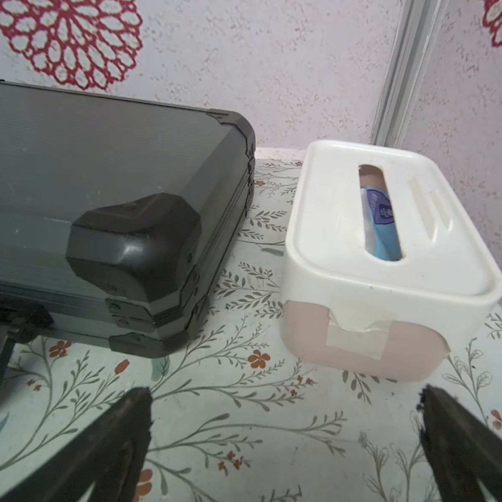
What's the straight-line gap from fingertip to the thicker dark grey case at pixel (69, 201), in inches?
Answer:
6.1 inches
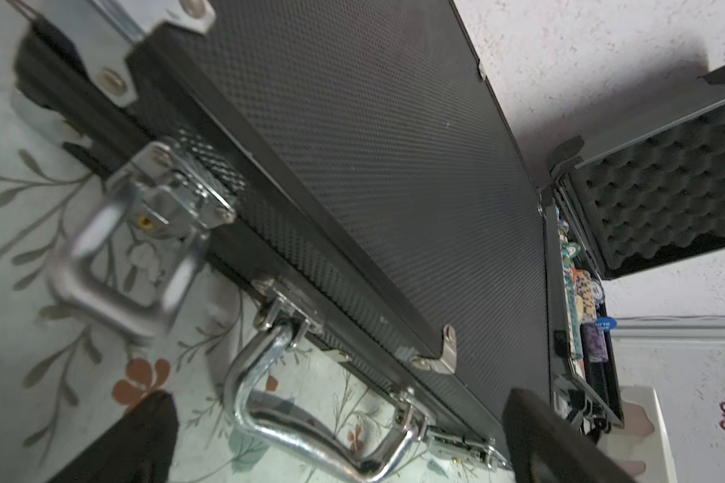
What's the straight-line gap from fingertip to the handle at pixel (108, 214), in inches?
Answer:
2.9 inches
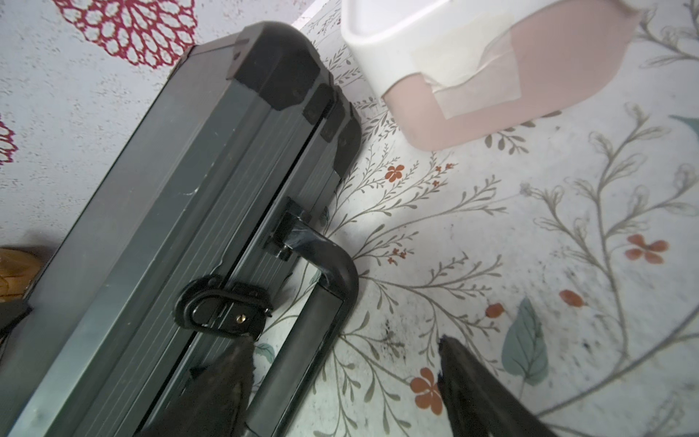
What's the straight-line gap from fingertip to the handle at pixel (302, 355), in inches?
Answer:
2.8 inches
